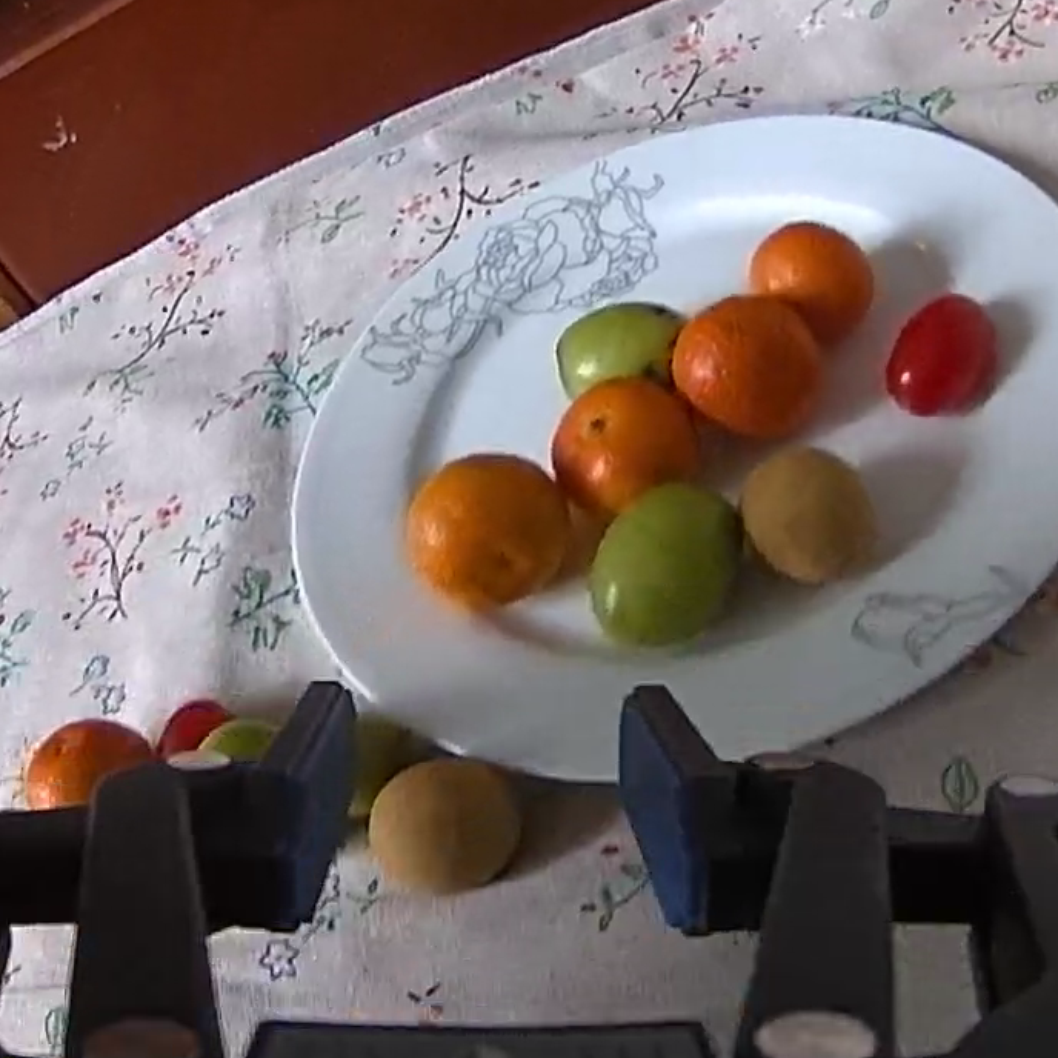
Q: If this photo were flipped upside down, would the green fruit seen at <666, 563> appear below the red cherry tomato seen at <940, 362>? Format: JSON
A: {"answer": "no"}
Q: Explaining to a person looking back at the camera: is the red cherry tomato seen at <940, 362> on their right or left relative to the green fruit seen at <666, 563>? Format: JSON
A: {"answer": "left"}
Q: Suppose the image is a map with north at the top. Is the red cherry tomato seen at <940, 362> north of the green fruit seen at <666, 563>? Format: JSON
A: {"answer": "yes"}
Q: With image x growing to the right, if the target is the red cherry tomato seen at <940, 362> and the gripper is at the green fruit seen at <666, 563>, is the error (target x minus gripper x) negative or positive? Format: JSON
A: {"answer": "positive"}
